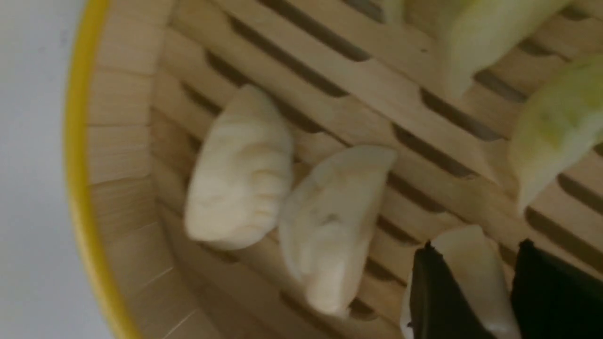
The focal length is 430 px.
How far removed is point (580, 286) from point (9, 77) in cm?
20.0

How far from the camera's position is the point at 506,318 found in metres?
0.12

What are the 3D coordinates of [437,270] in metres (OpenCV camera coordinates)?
(0.033, 0.023, 0.102)

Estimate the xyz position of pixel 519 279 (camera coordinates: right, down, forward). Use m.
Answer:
(0.059, 0.028, 0.116)

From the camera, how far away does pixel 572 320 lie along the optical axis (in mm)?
93

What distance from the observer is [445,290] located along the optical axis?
9.2 centimetres

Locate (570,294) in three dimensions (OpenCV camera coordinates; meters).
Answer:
(0.059, 0.026, 0.093)

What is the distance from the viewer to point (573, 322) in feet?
0.30

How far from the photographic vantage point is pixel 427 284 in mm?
96

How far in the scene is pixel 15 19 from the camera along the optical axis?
0.16 meters

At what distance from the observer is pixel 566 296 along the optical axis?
9.4 cm

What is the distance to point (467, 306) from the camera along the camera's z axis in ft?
0.28

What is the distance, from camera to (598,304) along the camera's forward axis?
85 millimetres
